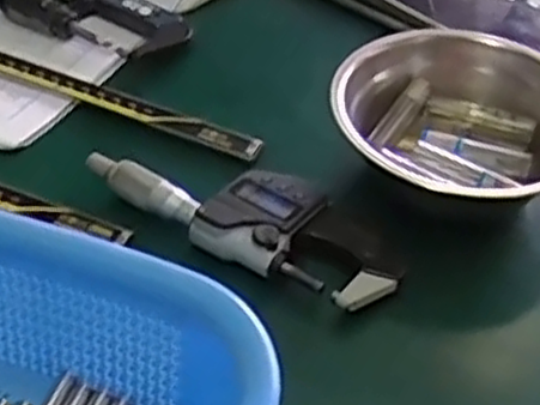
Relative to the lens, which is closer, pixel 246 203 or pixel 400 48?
pixel 246 203

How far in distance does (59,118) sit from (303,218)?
0.498 ft

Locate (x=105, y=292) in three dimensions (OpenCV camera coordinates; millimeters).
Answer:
(-59, 33, 329)

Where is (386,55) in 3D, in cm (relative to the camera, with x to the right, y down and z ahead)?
(6.0, -7.6, 46.1)

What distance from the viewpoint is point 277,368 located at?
29.3 cm

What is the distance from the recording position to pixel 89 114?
0.481 m

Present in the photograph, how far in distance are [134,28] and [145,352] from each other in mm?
255

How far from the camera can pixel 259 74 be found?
0.528m

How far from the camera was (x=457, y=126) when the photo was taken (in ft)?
1.513

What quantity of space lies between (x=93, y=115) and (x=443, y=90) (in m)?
0.188

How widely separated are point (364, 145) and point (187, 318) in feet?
0.448

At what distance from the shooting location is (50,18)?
521mm

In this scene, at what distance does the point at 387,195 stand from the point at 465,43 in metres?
0.097

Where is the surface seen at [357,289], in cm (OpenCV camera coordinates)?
(3.9, 3.8, 39.8)

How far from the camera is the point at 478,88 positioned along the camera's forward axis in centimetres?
47.7

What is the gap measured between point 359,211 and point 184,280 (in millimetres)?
142

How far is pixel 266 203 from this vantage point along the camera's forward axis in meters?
0.416

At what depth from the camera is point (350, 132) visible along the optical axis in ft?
1.357

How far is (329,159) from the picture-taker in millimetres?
452
